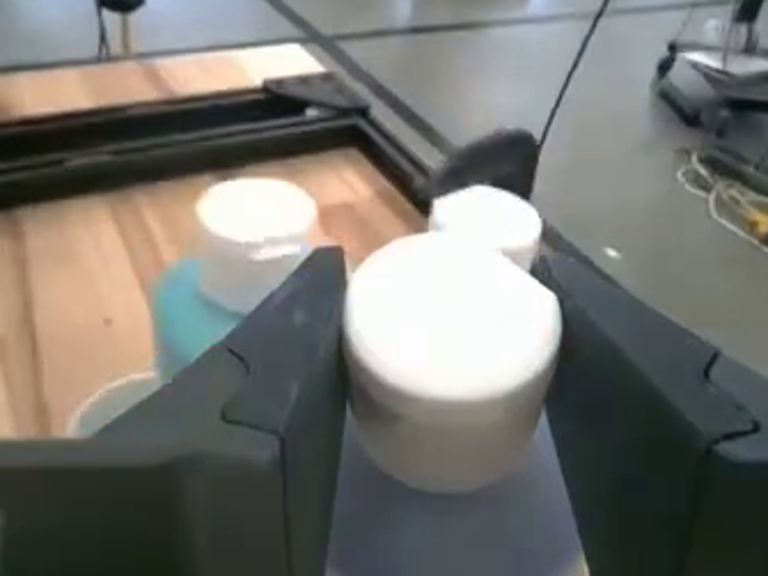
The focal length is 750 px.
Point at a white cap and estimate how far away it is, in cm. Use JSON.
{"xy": [450, 336], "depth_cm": 8.7}
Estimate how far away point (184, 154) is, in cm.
47.6
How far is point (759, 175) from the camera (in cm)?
228.8
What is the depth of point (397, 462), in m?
0.090
